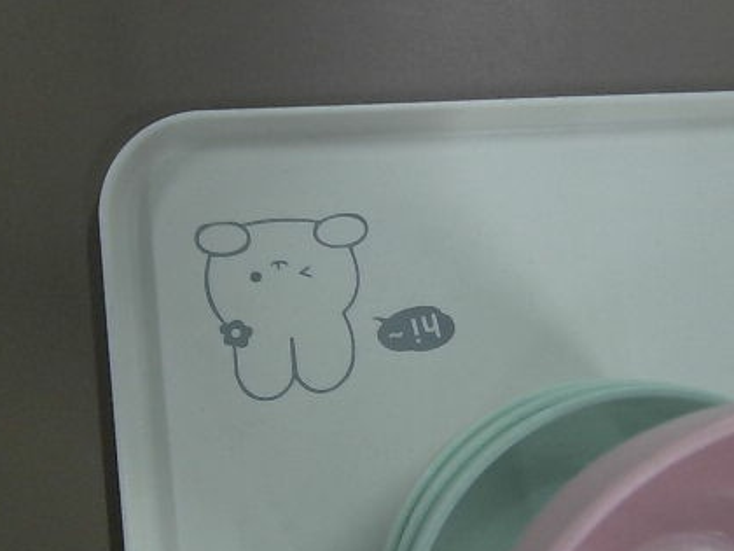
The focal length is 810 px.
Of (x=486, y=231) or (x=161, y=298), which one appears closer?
(x=161, y=298)

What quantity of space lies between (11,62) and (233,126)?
0.076m

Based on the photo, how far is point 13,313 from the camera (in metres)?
0.273

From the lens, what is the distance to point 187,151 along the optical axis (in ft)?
0.934

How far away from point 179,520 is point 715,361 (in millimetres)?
207

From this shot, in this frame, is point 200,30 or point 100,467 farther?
point 200,30

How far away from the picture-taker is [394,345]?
0.953 feet

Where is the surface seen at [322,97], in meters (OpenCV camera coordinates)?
(-0.016, -0.064, 0.298)

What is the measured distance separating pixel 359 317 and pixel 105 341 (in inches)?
3.39

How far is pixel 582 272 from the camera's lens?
1.000ft

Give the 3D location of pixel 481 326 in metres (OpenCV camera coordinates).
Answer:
(0.042, 0.019, 0.296)

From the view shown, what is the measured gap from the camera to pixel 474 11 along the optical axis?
311 millimetres

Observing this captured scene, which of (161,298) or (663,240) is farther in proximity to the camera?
(663,240)

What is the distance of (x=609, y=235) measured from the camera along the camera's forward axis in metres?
0.308

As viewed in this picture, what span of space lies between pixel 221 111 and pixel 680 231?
179 mm

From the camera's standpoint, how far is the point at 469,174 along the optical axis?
0.302m

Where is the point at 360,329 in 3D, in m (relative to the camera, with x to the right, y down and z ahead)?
(-0.002, 0.019, 0.289)

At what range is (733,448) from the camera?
0.189 meters

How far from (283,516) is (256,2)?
0.182m

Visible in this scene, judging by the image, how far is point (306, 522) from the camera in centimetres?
27.8

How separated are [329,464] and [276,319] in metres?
0.054
